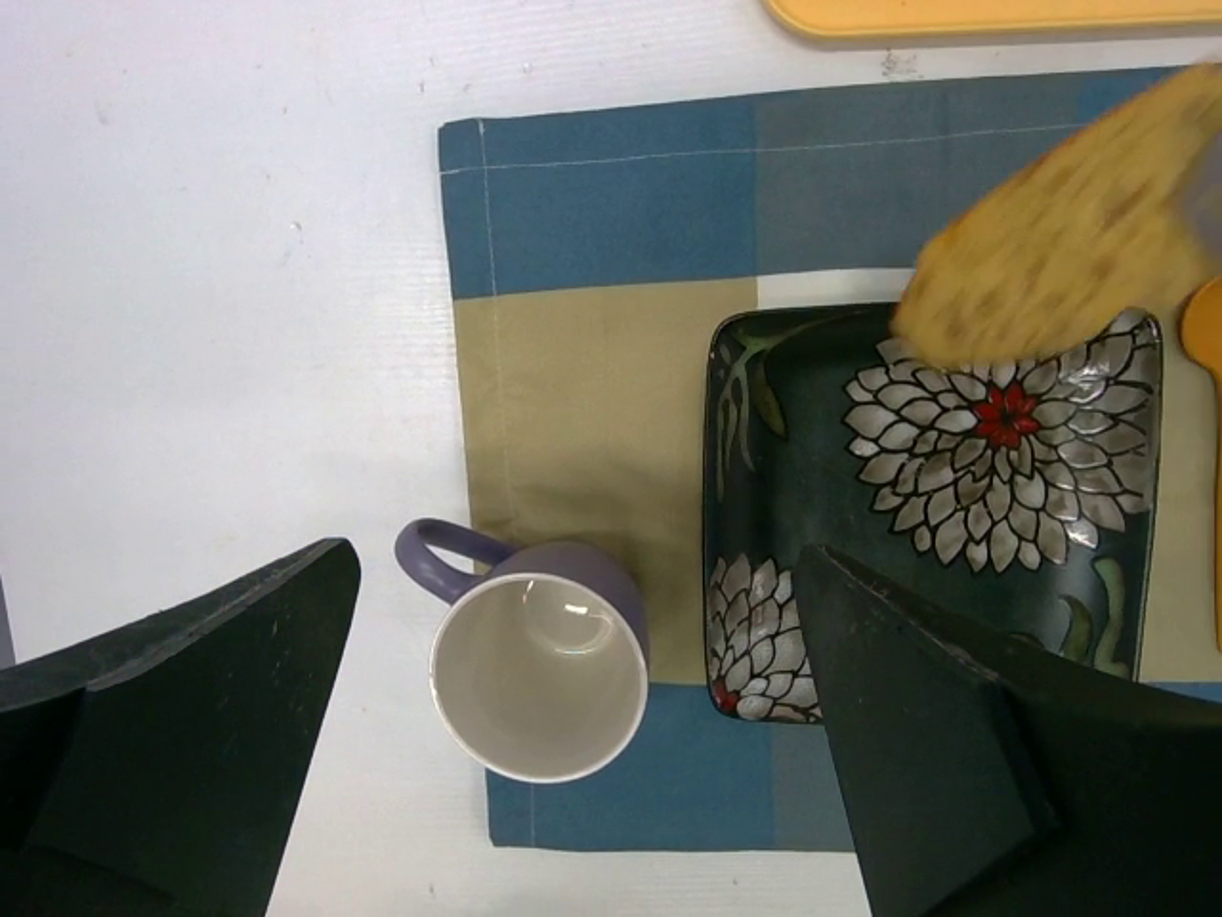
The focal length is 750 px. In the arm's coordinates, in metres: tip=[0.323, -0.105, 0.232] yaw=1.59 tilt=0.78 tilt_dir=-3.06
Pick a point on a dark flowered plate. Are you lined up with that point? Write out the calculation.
Dark flowered plate: pixel (804, 442)
Spot straight below the gripper: (618, 460)
Offset right in the picture ≈ 0.086 m
Offset up in the picture ≈ 0.010 m
Picture right, in the arm's axes = (cos(yaw), sin(yaw)) = (cos(1.59), sin(1.59)) = (-0.019, 1.000)
Picture up, in the arm's axes = (-sin(yaw), cos(yaw)) = (-1.000, -0.019)
Move = offset right · picture right + offset up · picture up = 0.086 · (-0.019, 1.000) + 0.010 · (-1.000, -0.019) = (-0.012, 0.086) m
New position = tip + move = (0.323, -0.105) + (-0.012, 0.086) = (0.311, -0.019) m
Distance to move = √((-0.012)² + 0.086²) = 0.087 m
Lined up (within 0.02 m)? 0.087 ≥ 0.02, so no
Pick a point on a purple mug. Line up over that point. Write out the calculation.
Purple mug: pixel (539, 679)
Spot straight below the gripper: (618, 460)
Offset right in the picture ≈ -0.034 m
Offset up in the picture ≈ -0.098 m
Picture right, in the arm's axes = (cos(yaw), sin(yaw)) = (cos(1.59), sin(1.59)) = (-0.019, 1.000)
Picture up, in the arm's axes = (-sin(yaw), cos(yaw)) = (-1.000, -0.019)
Move = offset right · picture right + offset up · picture up = -0.034 · (-0.019, 1.000) + (-0.098) · (-1.000, -0.019) = (0.099, -0.032) m
New position = tip + move = (0.323, -0.105) + (0.099, -0.032) = (0.422, -0.137) m
Distance to move = √(0.099² + (-0.032)²) = 0.104 m
Lined up before moving (within 0.02 m)? 0.104 ≥ 0.02, so no
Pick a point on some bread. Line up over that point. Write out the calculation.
Bread: pixel (1081, 222)
Spot straight below the gripper: (618, 460)
Offset right in the picture ≈ 0.137 m
Offset up in the picture ≈ 0.081 m
Picture right, in the arm's axes = (cos(yaw), sin(yaw)) = (cos(1.59), sin(1.59)) = (-0.019, 1.000)
Picture up, in the arm's axes = (-sin(yaw), cos(yaw)) = (-1.000, -0.019)
Move = offset right · picture right + offset up · picture up = 0.137 · (-0.019, 1.000) + 0.081 · (-1.000, -0.019) = (-0.084, 0.135) m
New position = tip + move = (0.323, -0.105) + (-0.084, 0.135) = (0.239, 0.030) m
Distance to move = √((-0.084)² + 0.135²) = 0.159 m
Lined up before moving (within 0.02 m)? 0.159 ≥ 0.02, so no
